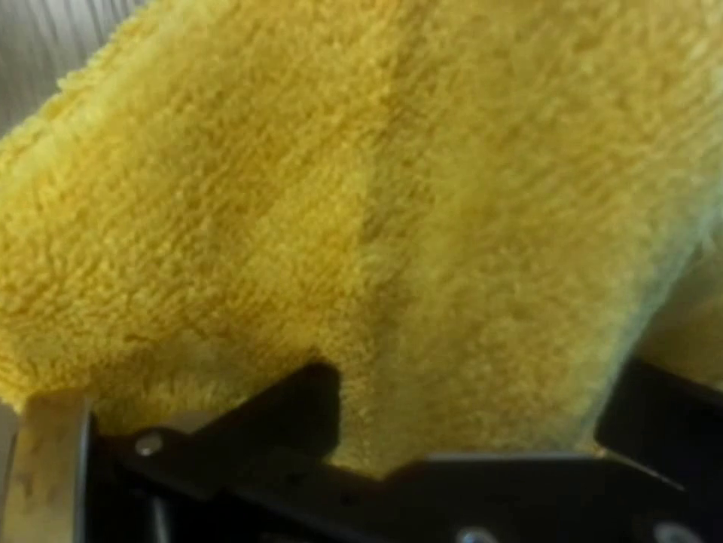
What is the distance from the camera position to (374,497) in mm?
78

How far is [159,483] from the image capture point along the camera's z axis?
8.5 centimetres

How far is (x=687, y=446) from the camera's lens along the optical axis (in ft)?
0.37

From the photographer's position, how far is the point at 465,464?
8.6 centimetres

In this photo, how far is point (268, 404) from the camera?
0.11 metres

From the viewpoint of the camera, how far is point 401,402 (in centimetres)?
13.5

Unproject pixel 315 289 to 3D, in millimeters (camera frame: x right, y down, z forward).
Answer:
(-10, 4, 124)

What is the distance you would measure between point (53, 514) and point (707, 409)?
0.382 feet

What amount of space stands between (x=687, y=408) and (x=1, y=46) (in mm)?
158

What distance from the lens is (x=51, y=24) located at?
0.11 m

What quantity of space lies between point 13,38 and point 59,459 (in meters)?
0.08

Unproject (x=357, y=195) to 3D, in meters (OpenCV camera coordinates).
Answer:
(-0.001, -0.016, 0.118)

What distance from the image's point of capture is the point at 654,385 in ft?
0.39

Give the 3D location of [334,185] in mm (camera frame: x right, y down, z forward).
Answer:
(-6, -18, 117)

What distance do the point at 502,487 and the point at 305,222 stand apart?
0.215 feet

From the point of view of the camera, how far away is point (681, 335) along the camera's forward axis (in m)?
0.13
